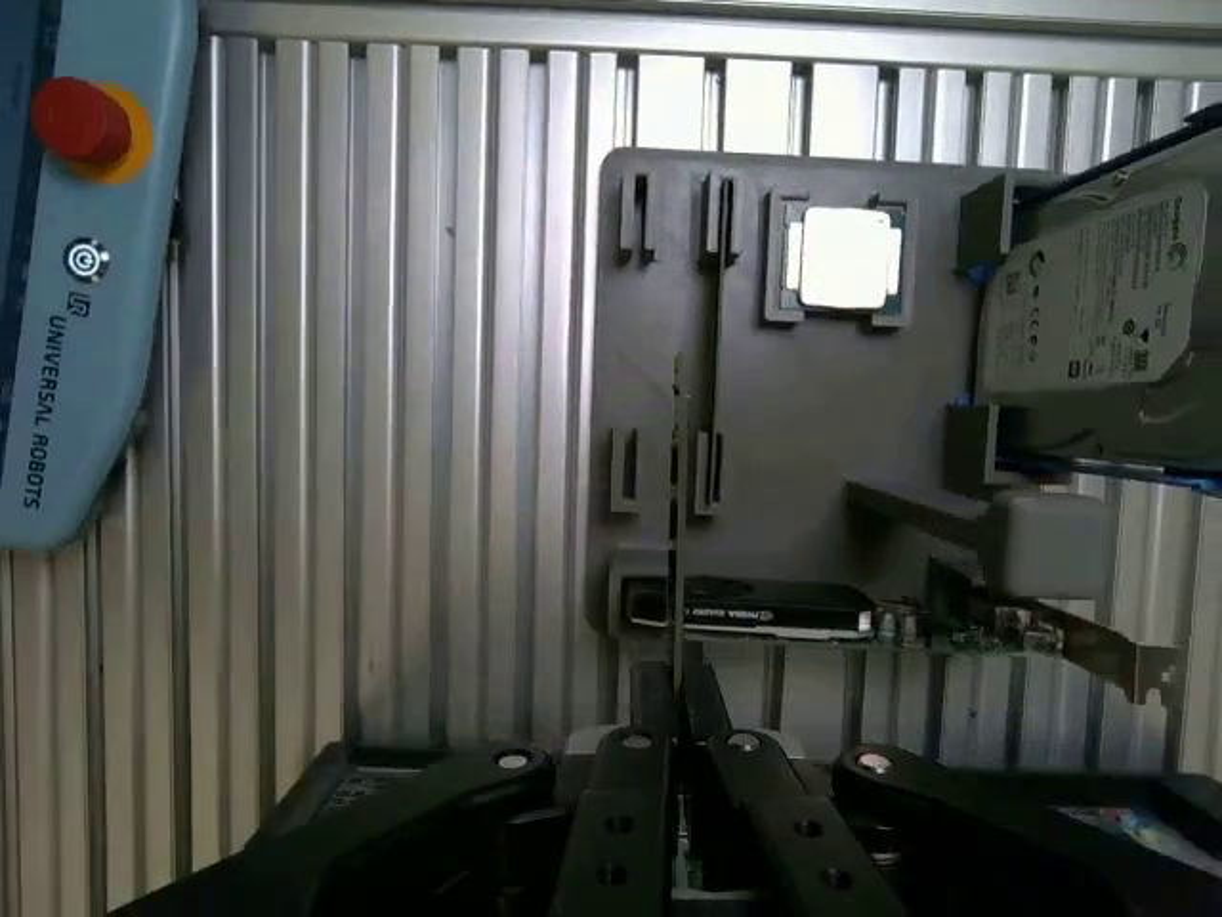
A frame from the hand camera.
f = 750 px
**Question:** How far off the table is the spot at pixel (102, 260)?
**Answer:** Approx. 1.6 inches.

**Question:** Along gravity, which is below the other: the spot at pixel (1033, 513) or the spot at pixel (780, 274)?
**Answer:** The spot at pixel (780, 274).

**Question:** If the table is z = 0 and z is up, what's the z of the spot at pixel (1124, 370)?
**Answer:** Approx. 4.2 inches.

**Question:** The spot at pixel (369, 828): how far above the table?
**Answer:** Approx. 10.3 inches.

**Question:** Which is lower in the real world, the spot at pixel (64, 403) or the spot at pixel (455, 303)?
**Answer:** The spot at pixel (455, 303).

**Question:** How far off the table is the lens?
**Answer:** Approx. 13.6 inches.

